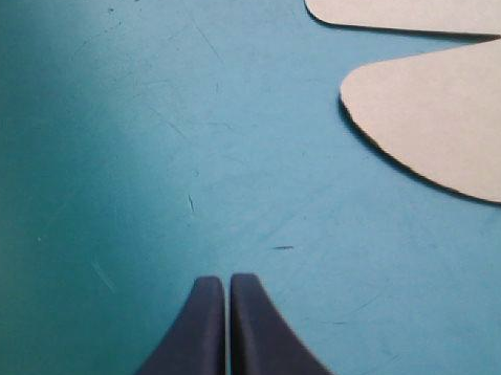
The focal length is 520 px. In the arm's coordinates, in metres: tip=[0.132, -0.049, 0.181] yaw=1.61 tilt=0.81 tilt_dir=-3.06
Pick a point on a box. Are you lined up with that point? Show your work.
Box: at (455, 120)
Where the gripper would land if lowered vertically: (241, 367)
Error right in the picture ≈ 0.117 m
Error up in the picture ≈ 0.119 m
Picture right, in the arm's axes = (cos(yaw), sin(yaw)) = (cos(1.61), sin(1.61)) = (-0.039, 0.999)
Picture up, in the arm's axes = (-sin(yaw), cos(yaw)) = (-0.999, -0.039)
Move = error right · picture right + error up · picture up = 0.117 · (-0.039, 0.999) + 0.119 · (-0.999, -0.039) = (-0.123, 0.112) m
Target = tip + move = (0.132, -0.049) + (-0.123, 0.112) = (0.009, 0.063) m
Distance to move = √((-0.123)² + 0.112²) = 0.166 m
Lined up (within 0.02 m)? 0.166 ≥ 0.02, so no
